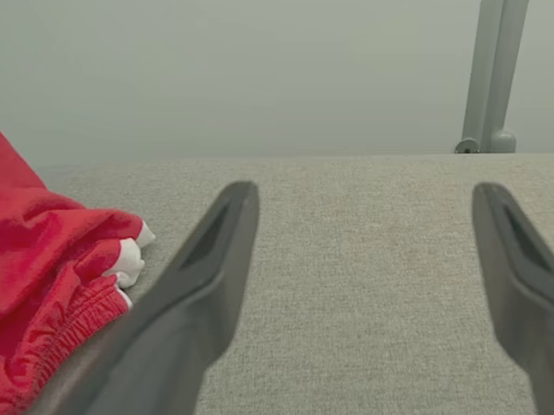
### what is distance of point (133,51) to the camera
28.1 inches.

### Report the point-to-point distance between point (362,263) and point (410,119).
18.5 inches.

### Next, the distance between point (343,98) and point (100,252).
19.8 inches.

